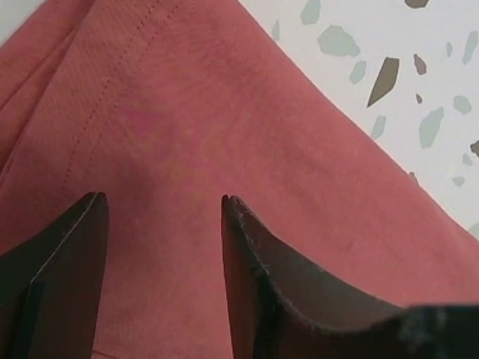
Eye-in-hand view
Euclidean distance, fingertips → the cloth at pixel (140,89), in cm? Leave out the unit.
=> 4.1
